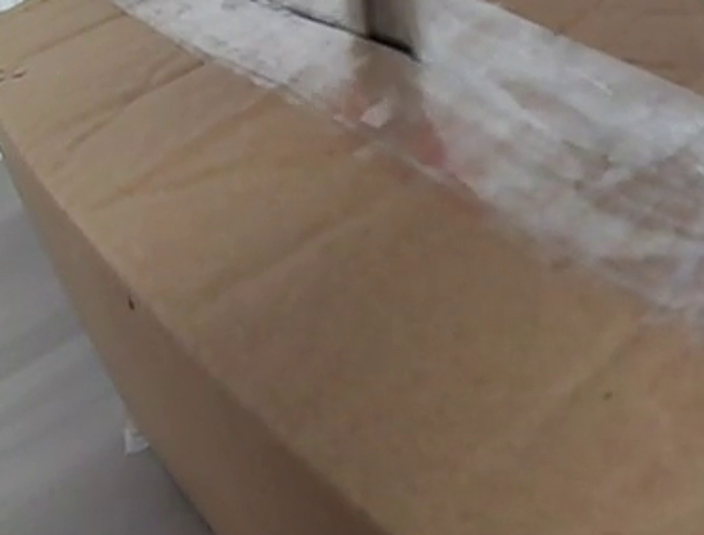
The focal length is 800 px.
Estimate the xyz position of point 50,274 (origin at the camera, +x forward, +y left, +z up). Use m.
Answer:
(0.375, 0.149, -0.003)

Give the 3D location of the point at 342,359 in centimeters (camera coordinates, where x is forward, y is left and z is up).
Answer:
(10.9, 0.1, -1.2)

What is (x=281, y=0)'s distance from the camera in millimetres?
183

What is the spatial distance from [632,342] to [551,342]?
0.011 meters

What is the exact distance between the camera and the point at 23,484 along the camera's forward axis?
0.935 feet

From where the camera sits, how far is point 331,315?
11.5 cm

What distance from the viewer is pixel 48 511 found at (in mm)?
275

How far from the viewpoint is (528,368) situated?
10.3 cm

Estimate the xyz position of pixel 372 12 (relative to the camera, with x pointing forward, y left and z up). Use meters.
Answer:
(0.155, -0.004, 0.051)

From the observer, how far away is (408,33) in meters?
0.155

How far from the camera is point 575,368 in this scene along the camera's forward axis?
0.101 metres

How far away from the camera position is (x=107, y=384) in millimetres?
319

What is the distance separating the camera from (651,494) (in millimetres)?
87
